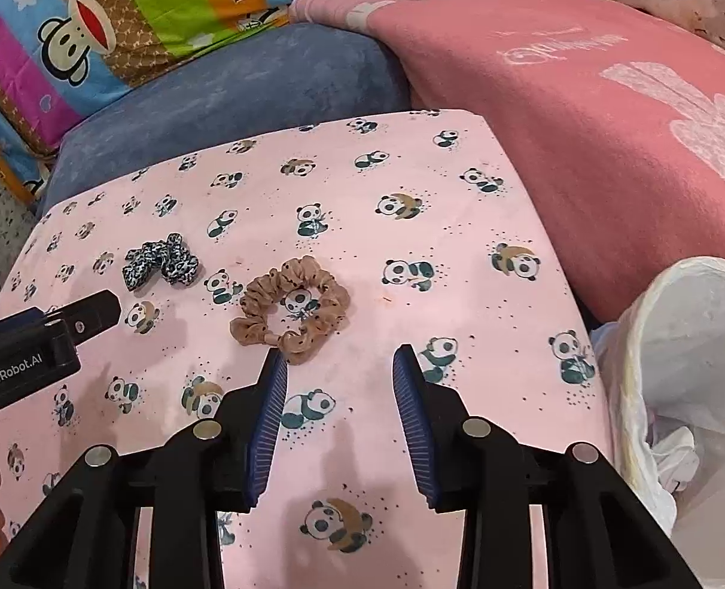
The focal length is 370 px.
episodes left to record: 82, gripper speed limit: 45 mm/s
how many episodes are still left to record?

There are 82 episodes left to record.

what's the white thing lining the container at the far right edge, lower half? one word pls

Bag

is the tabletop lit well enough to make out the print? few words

Yes, well lit

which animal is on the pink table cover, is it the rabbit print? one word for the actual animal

Panda

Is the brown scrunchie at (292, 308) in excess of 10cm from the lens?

Yes.

